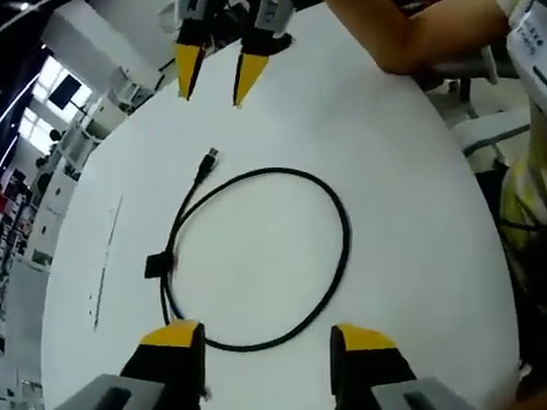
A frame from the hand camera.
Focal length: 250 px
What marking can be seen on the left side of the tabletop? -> There is a thin, dark, roughly straight line on it.
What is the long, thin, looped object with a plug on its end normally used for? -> It is a cable, normally used to connect devices so they can carry data or power.
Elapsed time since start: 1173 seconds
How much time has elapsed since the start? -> 1173 seconds
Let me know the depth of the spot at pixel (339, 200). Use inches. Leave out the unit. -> 9.0
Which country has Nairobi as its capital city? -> Kenya
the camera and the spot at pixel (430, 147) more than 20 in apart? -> No.
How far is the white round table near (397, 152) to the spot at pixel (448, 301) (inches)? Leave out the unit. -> 5.9
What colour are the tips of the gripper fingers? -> The tips are yellow.
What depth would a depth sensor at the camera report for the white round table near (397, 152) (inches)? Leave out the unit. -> 8.8
